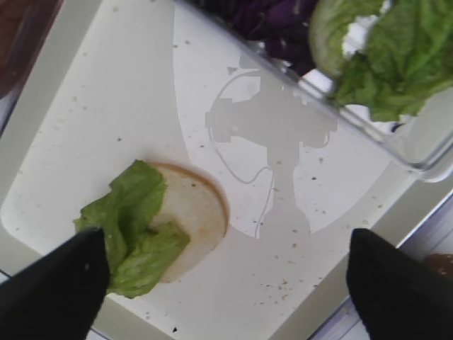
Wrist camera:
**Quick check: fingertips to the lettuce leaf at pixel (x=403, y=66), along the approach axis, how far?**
9.8 centimetres

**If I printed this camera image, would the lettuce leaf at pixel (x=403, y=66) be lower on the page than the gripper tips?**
No

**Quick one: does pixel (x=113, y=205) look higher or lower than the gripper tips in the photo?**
Higher

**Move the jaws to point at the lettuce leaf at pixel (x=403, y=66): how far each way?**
Right 9.7 centimetres, up 5.1 centimetres

